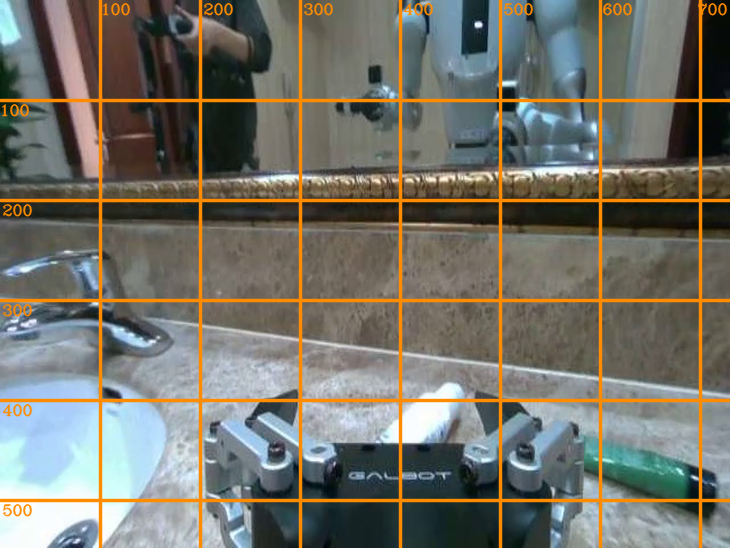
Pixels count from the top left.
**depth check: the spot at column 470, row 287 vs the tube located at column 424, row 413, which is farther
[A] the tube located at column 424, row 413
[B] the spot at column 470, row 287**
B

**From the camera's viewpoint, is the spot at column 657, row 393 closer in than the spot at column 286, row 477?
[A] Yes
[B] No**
B

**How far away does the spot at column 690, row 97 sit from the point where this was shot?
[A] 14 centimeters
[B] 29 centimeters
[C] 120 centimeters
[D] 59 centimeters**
C

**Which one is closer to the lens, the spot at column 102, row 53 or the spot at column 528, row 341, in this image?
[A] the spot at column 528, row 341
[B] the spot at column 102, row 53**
A

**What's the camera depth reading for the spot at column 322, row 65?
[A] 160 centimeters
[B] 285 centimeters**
B

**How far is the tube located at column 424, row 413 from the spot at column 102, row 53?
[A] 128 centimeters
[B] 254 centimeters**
B

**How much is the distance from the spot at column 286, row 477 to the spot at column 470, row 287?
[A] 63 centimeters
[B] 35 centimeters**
B

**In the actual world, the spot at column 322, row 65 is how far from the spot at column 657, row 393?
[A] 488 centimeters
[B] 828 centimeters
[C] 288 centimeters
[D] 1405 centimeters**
C

